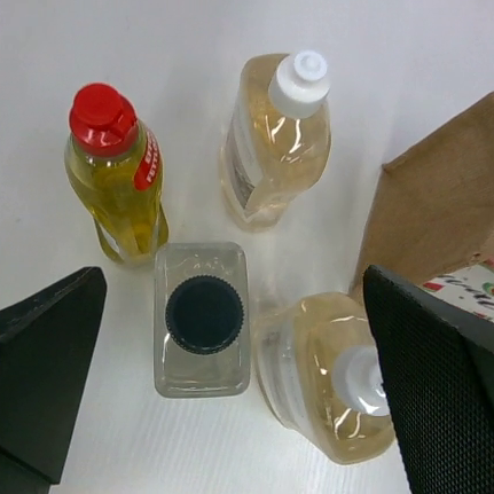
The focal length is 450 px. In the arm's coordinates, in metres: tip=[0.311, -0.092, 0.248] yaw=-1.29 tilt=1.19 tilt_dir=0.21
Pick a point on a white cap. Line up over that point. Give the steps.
White cap: at (299, 84)
Going straight down, the gripper lands at: (211, 299)
Gap right in the picture ≈ 0.045 m
Gap up in the picture ≈ 0.111 m
Picture right, in the arm's axes = (cos(yaw), sin(yaw)) = (cos(-1.29), sin(-1.29)) = (0.277, -0.961)
Picture up, in the arm's axes = (-sin(yaw), cos(yaw)) = (0.961, 0.277)
Move = gap right × picture right + gap up × picture up = 0.045 × (0.277, -0.961) + 0.111 × (0.961, 0.277) = (0.119, -0.012) m
New position = tip + move = (0.311, -0.092) + (0.119, -0.012) = (0.430, -0.104) m
Distance to move = √(0.119² + (-0.012)²) = 0.120 m
Lined up before moving (within 0.02 m)? 0.120 ≥ 0.02, so no
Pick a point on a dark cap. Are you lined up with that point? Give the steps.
Dark cap: at (203, 316)
Going straight down, the gripper lands at: (211, 299)
Gap right in the picture ≈ -0.003 m
Gap up in the picture ≈ -0.007 m
Picture right, in the arm's axes = (cos(yaw), sin(yaw)) = (cos(-1.29), sin(-1.29)) = (0.277, -0.961)
Picture up, in the arm's axes = (-sin(yaw), cos(yaw)) = (0.961, 0.277)
Move = gap right × picture right + gap up × picture up = -0.003 × (0.277, -0.961) + (-0.007) × (0.961, 0.277) = (-0.008, 0.001) m
New position = tip + move = (0.311, -0.092) + (-0.008, 0.001) = (0.303, -0.091) m
Distance to move = √((-0.008)² + 0.001²) = 0.008 m
Lined up (within 0.02 m)? 0.008 < 0.02, so yes
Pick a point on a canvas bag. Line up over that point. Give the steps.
Canvas bag: at (451, 202)
Going straight down, the gripper lands at: (211, 299)
Gap right in the picture ≈ 0.174 m
Gap up in the picture ≈ 0.079 m
Picture right, in the arm's axes = (cos(yaw), sin(yaw)) = (cos(-1.29), sin(-1.29)) = (0.277, -0.961)
Picture up, in the arm's axes = (-sin(yaw), cos(yaw)) = (0.961, 0.277)
Move = gap right × picture right + gap up × picture up = 0.174 × (0.277, -0.961) + 0.079 × (0.961, 0.277) = (0.124, -0.145) m
New position = tip + move = (0.311, -0.092) + (0.124, -0.145) = (0.435, -0.237) m
Distance to move = √(0.124² + (-0.145)²) = 0.191 m
Lined up before moving (within 0.02 m)? 0.191 ≥ 0.02, so no
